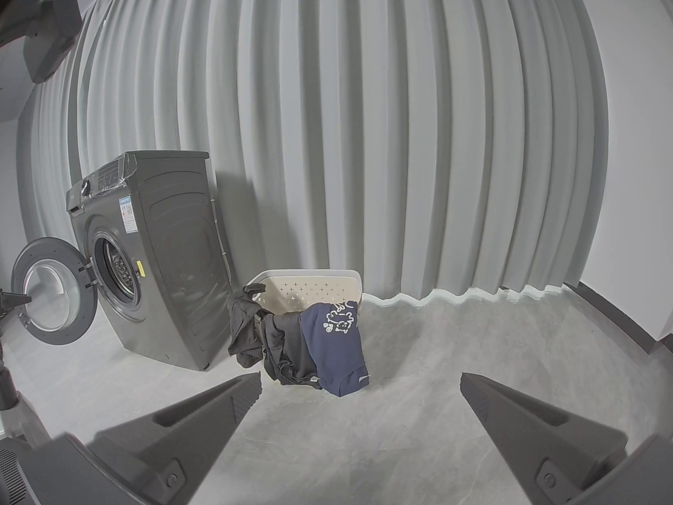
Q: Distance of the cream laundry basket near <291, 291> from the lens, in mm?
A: 810 mm
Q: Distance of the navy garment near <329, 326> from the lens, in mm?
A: 517 mm
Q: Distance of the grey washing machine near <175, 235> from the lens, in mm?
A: 615 mm
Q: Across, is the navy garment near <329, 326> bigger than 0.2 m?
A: No
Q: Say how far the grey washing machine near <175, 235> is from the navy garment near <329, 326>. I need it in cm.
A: 63.0 cm
